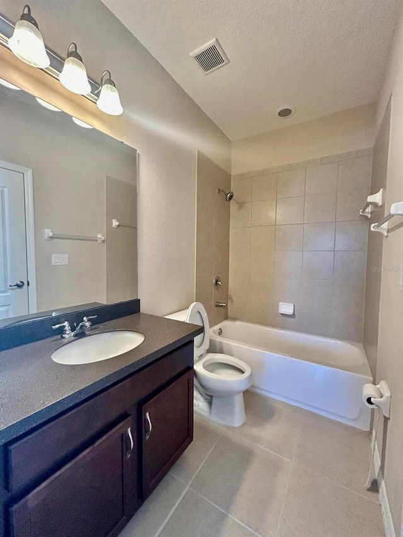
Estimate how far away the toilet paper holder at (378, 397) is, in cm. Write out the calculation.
Edges: (384, 381), (384, 416)
Real size ≈ 18.5 cm
Apparent size = 416 − 381 = 35 px
Focal length ≈ 220 px
Distance = focal length × real size / apparent size = 220 × 18.5 / 35 = 116.3 cm
